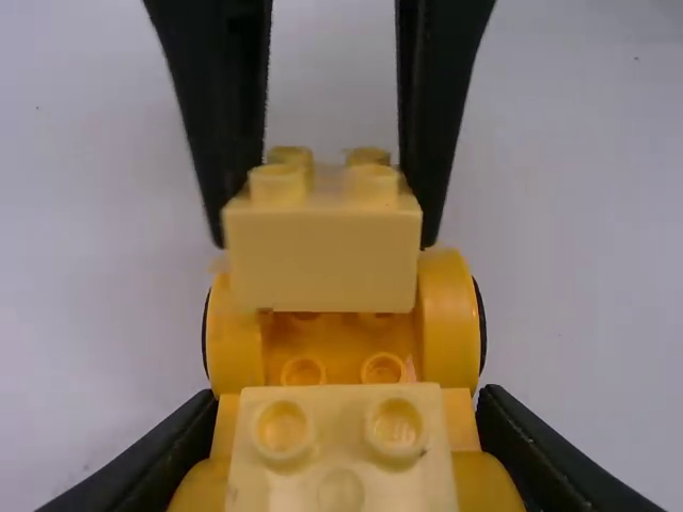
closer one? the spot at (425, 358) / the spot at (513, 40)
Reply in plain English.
The spot at (425, 358) is in front.
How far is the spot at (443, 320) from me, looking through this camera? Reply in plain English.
About 8 centimetres.
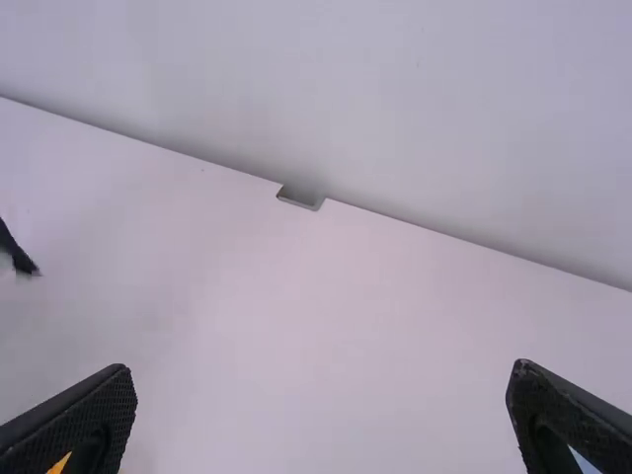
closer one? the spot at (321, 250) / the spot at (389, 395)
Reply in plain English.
The spot at (389, 395) is in front.
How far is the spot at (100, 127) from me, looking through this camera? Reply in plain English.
About 68 centimetres.
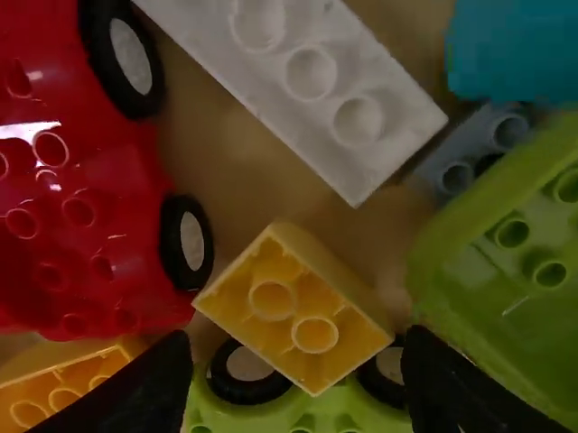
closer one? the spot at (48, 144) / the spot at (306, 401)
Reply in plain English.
The spot at (48, 144) is in front.
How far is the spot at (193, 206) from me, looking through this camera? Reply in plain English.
About 10 centimetres.
